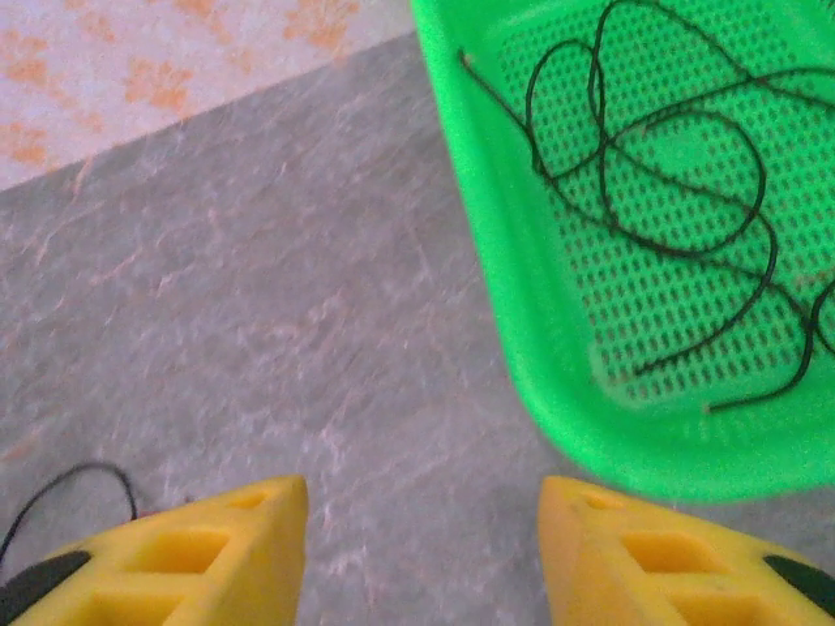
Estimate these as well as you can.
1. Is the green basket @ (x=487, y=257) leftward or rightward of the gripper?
Right, judging by the image.
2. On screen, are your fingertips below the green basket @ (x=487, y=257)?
Yes.
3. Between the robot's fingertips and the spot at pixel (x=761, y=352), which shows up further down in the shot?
In the shot, the robot's fingertips appear further down.
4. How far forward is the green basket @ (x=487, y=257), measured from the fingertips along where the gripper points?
The green basket @ (x=487, y=257) is 138 mm ahead.
